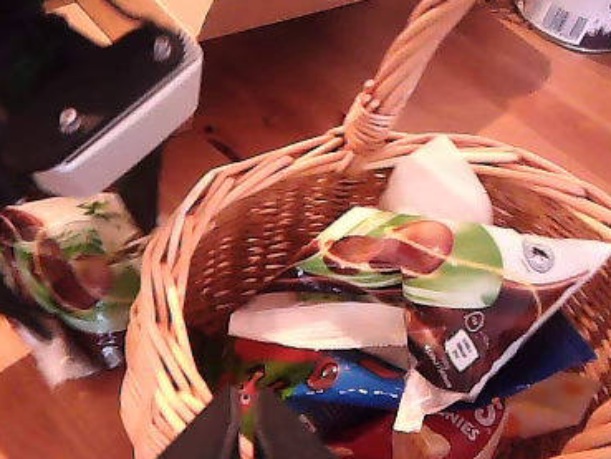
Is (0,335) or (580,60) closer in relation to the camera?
(0,335)

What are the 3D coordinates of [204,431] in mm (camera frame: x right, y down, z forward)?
(-15, 30, 108)

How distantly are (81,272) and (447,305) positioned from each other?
162 mm

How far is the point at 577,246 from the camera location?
0.267 m

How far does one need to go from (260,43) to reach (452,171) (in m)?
0.297

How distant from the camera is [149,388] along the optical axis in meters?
0.258

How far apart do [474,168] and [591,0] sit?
312mm

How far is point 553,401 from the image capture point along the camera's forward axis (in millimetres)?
330

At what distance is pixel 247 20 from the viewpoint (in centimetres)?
44.2

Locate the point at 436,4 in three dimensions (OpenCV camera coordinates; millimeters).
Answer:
(42, -74, 254)

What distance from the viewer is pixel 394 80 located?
290 mm

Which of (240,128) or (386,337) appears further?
(240,128)

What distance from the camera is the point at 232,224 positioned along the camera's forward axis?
0.317 m

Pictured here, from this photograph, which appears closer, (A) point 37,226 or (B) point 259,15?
(A) point 37,226

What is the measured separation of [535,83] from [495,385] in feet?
1.168

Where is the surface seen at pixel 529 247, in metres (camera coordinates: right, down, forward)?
(0.074, 0.006, 0.258)

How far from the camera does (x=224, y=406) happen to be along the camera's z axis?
118mm

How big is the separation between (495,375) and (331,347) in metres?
0.061

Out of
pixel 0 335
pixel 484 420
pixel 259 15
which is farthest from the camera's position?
pixel 259 15

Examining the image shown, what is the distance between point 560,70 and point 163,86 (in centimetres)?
42.5

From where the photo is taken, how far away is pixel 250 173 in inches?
12.29

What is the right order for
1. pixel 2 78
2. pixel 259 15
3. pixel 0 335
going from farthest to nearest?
pixel 259 15 > pixel 0 335 > pixel 2 78

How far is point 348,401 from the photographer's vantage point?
27.7 cm
